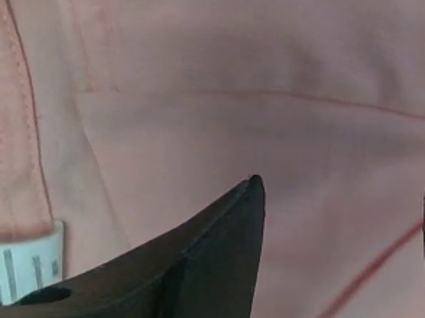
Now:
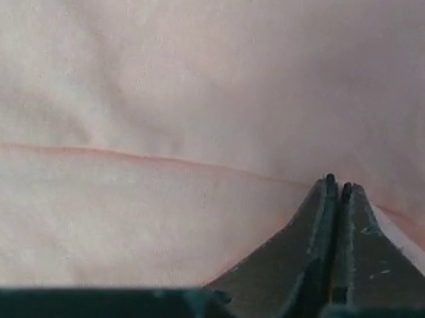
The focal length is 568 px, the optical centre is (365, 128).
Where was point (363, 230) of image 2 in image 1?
on the gripper
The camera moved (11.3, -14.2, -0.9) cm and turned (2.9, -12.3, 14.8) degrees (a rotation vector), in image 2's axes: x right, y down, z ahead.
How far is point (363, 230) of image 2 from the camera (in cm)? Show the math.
Same point in image 1: it moves with the camera, so can't triangulate
Depth: about 10.6 cm
